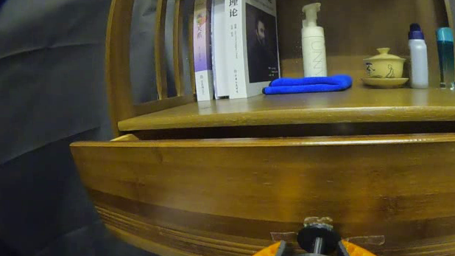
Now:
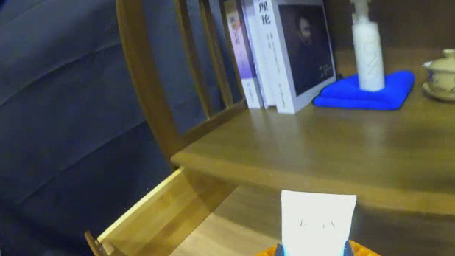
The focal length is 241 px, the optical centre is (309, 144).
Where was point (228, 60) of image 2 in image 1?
[186, 53]
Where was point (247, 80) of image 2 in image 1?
[200, 72]
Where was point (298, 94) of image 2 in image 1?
[251, 81]
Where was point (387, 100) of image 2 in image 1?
[332, 83]
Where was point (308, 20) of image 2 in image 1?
[264, 24]
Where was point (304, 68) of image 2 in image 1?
[256, 65]
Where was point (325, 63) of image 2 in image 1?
[273, 66]
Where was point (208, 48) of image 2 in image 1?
[174, 35]
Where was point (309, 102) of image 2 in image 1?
[260, 91]
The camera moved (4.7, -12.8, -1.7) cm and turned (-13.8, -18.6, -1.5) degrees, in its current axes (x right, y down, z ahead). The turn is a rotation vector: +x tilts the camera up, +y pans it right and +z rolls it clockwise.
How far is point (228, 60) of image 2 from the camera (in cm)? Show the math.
In image 1: (186, 53)
Lens distortion: too large to triangulate
Depth by eye ≈ 40.8 cm
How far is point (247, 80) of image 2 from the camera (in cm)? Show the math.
In image 1: (200, 72)
Lens distortion: too large to triangulate
Depth by eye ≈ 42.4 cm
